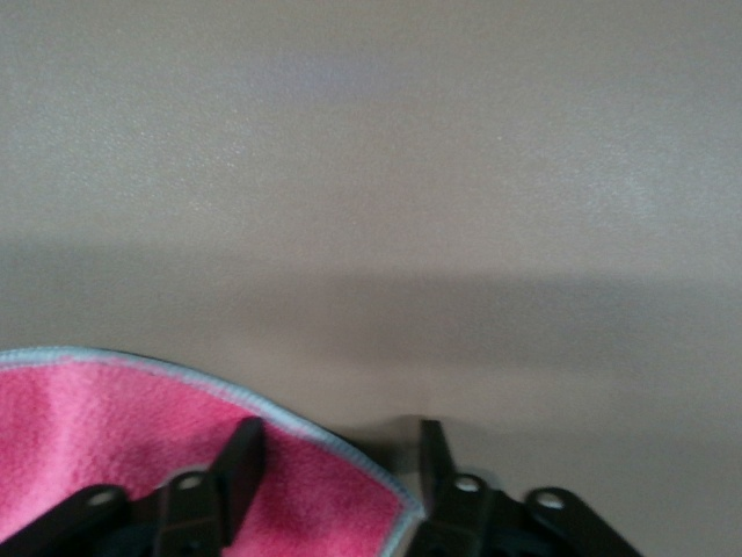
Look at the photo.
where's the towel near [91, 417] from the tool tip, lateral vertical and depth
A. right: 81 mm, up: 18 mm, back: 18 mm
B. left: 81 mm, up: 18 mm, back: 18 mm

B. left: 81 mm, up: 18 mm, back: 18 mm

